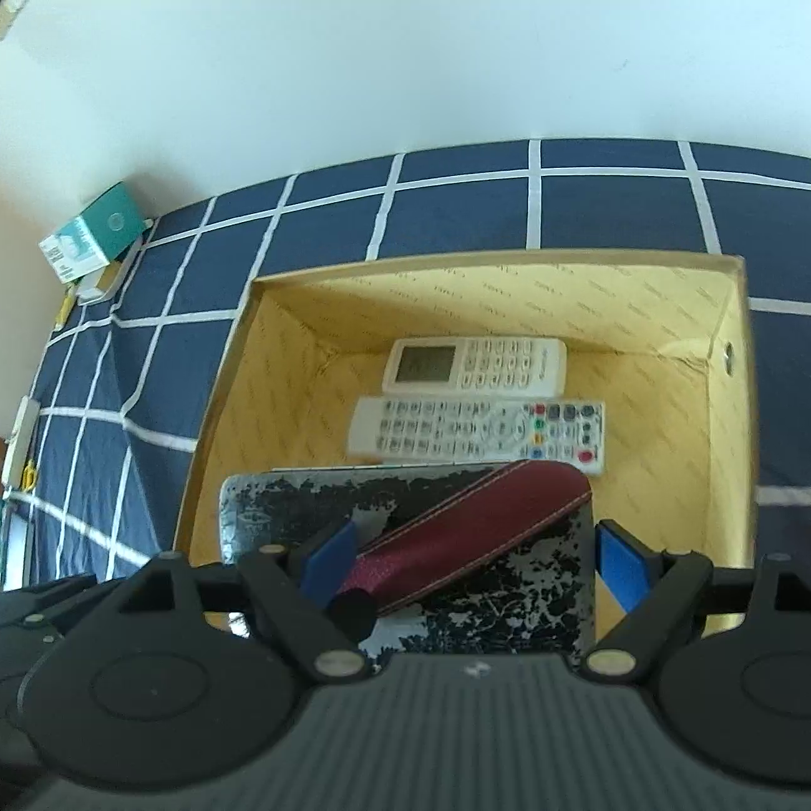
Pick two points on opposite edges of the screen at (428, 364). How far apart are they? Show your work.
True span ≈ 4.1 cm
Endpoints: (398, 364), (453, 364)
Span in the image = 453 − 398 = 55 px
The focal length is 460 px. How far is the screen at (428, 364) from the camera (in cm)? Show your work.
Distance from the camera = focal length × true span ÷ span in the image = 460 × 4.1 ÷ 55 = 34.3 cm
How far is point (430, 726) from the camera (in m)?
0.045
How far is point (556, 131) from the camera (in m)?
0.407
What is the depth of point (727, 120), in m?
0.335
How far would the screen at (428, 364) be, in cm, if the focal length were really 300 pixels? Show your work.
Distance from the camera = focal length × true span ÷ span in the image = 300 × 4.1 ÷ 55 = 22.4 cm
